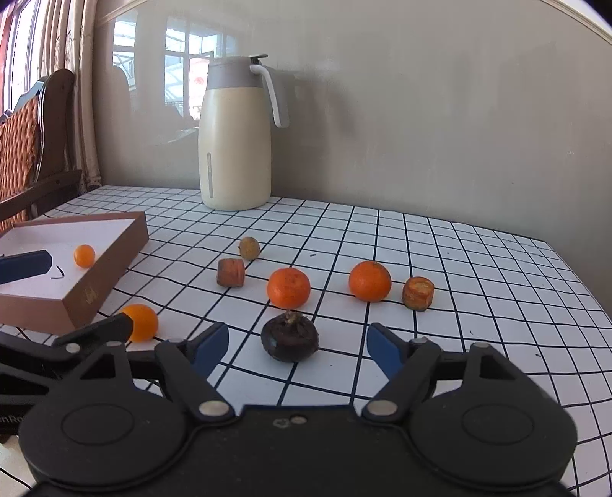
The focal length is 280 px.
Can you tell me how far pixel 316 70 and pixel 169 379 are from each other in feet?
1.88

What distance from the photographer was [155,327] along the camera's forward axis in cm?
21.8

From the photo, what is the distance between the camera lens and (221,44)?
483 millimetres

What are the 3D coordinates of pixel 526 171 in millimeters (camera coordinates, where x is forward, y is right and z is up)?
(426, 462, 183)

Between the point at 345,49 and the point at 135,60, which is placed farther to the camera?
the point at 135,60

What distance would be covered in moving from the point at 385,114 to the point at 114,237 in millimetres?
520

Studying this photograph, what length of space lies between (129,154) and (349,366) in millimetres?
808

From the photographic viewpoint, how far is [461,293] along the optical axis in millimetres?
298

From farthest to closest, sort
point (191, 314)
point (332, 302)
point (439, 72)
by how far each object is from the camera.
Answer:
point (439, 72) → point (332, 302) → point (191, 314)

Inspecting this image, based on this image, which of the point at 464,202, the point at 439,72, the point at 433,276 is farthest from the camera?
the point at 464,202

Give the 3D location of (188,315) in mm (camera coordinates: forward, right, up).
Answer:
(259, -108, -53)

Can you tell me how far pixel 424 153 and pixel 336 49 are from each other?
0.875 ft

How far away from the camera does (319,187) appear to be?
1.901 ft

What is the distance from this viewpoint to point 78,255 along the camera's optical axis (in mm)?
298

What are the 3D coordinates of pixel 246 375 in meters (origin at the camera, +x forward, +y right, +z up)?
(0.202, -0.040, -0.087)

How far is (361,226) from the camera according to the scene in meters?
0.46

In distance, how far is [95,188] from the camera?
720 mm

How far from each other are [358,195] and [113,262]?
0.46 metres

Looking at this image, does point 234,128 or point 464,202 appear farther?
point 464,202

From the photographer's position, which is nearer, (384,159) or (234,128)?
(234,128)

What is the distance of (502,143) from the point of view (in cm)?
42.3

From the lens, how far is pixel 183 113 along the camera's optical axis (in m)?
0.58

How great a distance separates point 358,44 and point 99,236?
573mm
